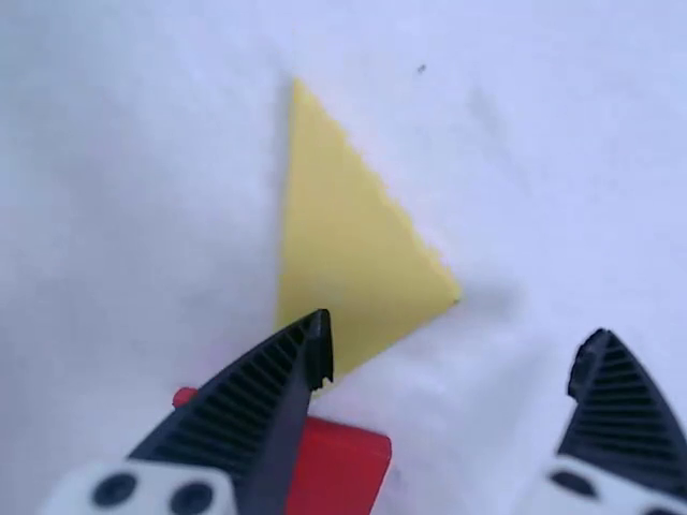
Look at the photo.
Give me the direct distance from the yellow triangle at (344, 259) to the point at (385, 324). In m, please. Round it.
0.02 metres.
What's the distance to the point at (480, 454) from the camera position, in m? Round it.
0.15 metres.
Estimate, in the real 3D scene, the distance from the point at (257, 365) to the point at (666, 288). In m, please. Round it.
0.11 metres.
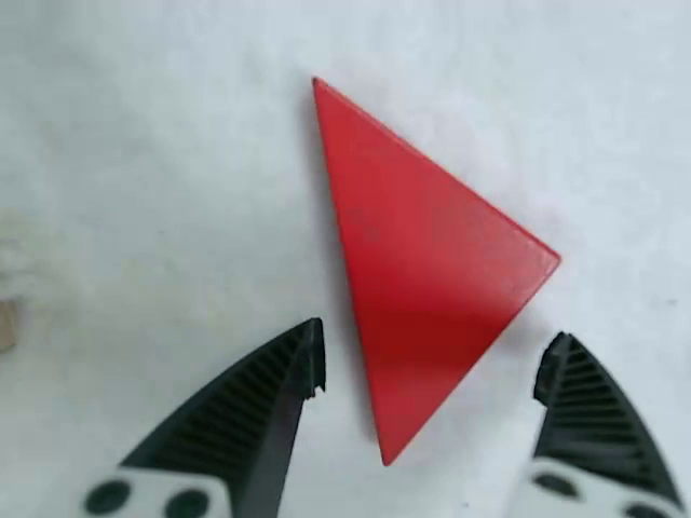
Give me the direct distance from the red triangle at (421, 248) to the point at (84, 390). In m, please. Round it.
0.10 metres.
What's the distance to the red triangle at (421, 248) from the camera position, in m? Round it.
0.11 metres.
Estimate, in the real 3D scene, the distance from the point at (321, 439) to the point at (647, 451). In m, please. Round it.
0.08 metres.
